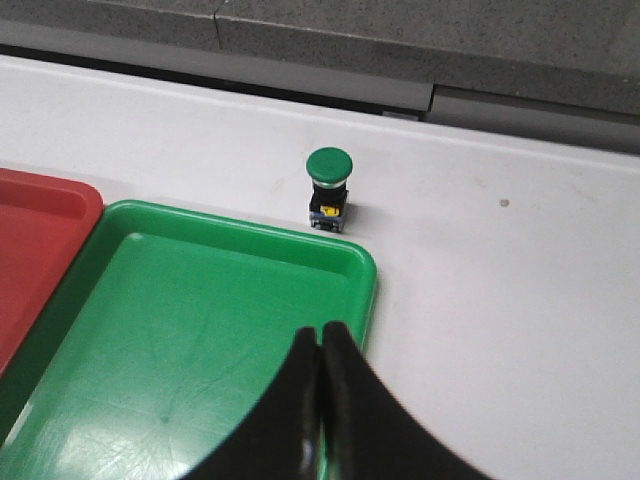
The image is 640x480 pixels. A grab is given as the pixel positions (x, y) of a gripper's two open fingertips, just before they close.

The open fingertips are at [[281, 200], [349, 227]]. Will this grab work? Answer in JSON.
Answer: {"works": false, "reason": "slips"}

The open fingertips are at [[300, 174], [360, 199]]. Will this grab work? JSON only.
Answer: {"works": true}

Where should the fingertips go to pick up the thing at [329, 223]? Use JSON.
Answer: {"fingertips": [[294, 187], [363, 188]]}

